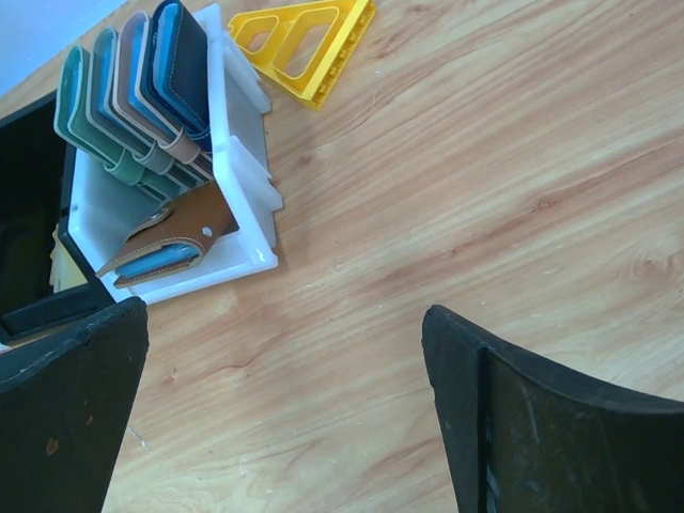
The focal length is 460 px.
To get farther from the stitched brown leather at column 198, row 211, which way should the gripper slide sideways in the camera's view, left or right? Right
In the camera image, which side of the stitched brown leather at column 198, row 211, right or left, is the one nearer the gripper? Right
